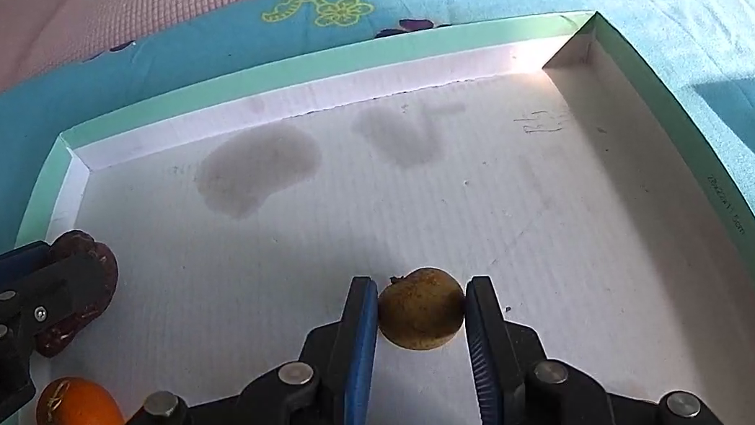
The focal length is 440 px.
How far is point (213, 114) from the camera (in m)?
0.200
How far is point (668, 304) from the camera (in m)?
0.136
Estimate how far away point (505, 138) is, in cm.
19.0
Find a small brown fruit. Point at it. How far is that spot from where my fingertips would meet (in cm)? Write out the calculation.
Where the fingertips would meet: at (419, 298), depth: about 12.9 cm
Small brown fruit: at (420, 307), depth: about 12.2 cm
Ahead = object depth - fingertip depth = 12.2 - 12.9 = -0.7 cm
Right of the fingertips: about 0.0 cm
Down from the fingertips: about 0.1 cm
Straight-line distance = sqrt(ahead^2 + right^2 + down^2) = sqrt((-0.7)^2 + 0.0^2 + 0.1^2) = 0.7 cm
